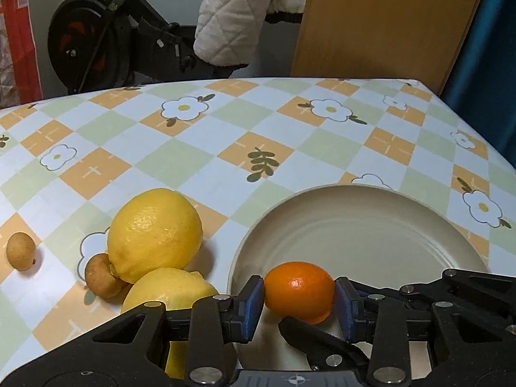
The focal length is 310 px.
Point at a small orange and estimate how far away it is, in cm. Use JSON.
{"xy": [299, 288], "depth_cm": 15.6}
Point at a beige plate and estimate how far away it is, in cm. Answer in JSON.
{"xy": [377, 237], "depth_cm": 24.0}
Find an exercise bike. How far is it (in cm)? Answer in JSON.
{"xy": [107, 36], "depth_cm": 81.7}
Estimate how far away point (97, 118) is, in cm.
29.4
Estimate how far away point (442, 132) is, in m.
0.406
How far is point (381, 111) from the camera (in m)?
0.408
